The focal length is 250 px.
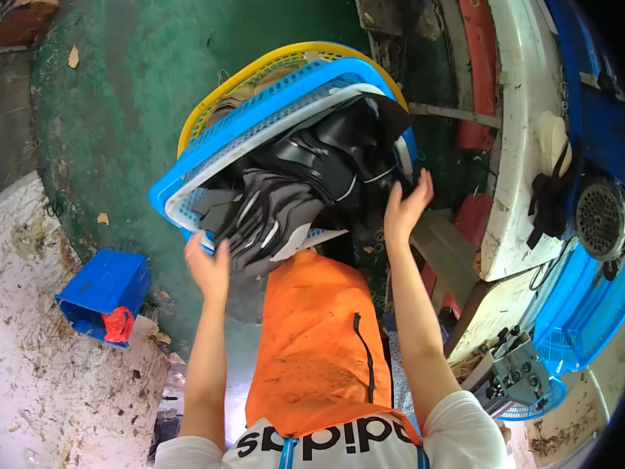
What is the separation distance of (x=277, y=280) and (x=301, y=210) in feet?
0.81

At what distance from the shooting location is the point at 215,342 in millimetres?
386

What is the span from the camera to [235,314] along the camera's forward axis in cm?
134.5

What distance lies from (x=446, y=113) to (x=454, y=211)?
579 mm

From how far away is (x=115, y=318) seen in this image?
27.98 inches

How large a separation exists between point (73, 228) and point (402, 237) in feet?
5.29

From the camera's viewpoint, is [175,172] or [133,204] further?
[133,204]

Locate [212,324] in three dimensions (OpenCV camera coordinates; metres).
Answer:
(-0.177, 0.163, 0.398)

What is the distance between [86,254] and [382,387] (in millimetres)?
1636

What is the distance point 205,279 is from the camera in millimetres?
429

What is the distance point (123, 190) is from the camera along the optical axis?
2.920ft

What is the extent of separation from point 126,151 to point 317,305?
3.269 ft

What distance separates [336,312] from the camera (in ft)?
1.88

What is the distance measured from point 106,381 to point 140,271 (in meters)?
0.79

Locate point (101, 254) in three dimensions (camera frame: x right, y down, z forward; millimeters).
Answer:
(-1143, 103, 984)

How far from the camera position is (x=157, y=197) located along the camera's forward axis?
0.43 meters

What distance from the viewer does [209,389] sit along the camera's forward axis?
0.33 m

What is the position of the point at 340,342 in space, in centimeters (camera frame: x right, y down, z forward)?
(7.1, 24.7, 53.3)

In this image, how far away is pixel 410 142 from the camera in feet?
1.37

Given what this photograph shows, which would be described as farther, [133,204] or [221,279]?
[133,204]
